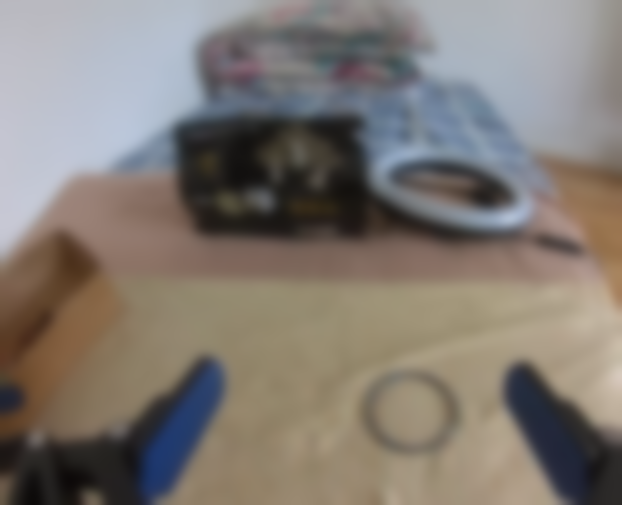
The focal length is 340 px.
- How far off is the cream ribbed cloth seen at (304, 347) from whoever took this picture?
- ~29.2 cm.
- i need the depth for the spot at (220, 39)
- ~94.2 cm.
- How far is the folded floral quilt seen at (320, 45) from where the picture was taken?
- ~93.6 cm.
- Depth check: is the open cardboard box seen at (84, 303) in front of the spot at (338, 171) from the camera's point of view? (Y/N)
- Y.
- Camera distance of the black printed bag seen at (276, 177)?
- ~38.5 cm.
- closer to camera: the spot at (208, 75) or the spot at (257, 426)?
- The spot at (257, 426).
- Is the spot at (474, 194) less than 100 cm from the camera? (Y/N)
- Y.
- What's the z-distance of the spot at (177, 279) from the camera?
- ~37.2 cm.
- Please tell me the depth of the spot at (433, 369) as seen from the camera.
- ~25.9 cm.
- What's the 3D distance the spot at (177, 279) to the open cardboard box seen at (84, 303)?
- ~11.7 cm.
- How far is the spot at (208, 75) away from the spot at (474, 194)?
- ~107.6 cm.
